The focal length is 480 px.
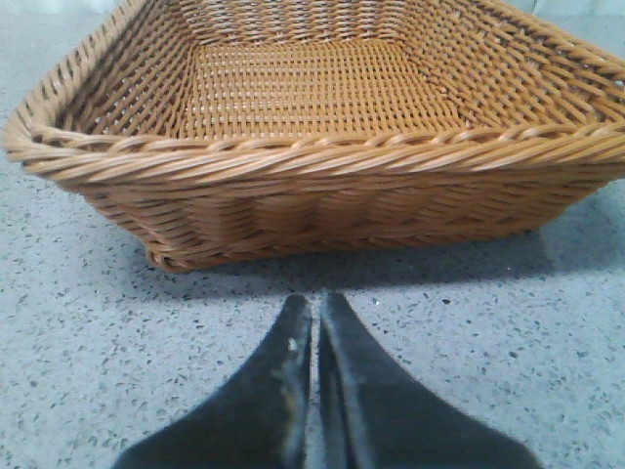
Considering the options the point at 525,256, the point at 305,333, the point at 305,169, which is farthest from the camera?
the point at 525,256

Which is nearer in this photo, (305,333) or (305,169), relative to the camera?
(305,333)

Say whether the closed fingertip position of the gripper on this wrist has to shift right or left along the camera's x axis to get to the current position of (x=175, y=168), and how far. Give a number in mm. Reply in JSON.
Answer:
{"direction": "left", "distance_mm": 40}

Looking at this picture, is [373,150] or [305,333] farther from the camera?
[373,150]

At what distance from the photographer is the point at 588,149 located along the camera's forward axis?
154mm

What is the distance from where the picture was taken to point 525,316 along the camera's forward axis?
18.0cm

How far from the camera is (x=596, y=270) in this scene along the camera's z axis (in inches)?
7.95

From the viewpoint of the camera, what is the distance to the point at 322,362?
10.1cm

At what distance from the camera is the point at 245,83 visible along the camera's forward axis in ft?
1.098

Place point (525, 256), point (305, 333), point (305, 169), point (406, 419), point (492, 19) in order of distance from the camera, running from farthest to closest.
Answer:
1. point (492, 19)
2. point (525, 256)
3. point (305, 169)
4. point (305, 333)
5. point (406, 419)

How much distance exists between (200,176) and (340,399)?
3.52 inches

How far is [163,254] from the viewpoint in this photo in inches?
7.38

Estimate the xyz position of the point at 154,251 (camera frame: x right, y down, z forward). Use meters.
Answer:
(-0.061, 0.014, 0.185)

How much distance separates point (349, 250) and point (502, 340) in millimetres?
69

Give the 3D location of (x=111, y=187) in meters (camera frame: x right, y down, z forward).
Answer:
(-0.060, -0.008, 0.145)

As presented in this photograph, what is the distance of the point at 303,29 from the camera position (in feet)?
1.366

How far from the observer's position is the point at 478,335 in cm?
17.2

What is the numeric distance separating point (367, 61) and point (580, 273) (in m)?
0.236

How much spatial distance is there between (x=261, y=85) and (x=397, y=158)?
0.208m

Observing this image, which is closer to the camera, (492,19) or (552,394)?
(552,394)

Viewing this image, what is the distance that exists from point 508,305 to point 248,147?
11.5 centimetres

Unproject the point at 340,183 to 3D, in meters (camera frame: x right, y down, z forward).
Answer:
(0.009, -0.010, 0.155)

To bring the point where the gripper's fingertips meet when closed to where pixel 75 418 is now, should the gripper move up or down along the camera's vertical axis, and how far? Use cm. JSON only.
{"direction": "down", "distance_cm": 2.7}

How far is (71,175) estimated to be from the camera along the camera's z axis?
5.38 inches

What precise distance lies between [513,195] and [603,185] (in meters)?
0.031

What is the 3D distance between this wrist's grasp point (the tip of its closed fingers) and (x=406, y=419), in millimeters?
56

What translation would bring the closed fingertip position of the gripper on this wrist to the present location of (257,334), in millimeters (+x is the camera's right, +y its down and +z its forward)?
(-19, 9, 54)
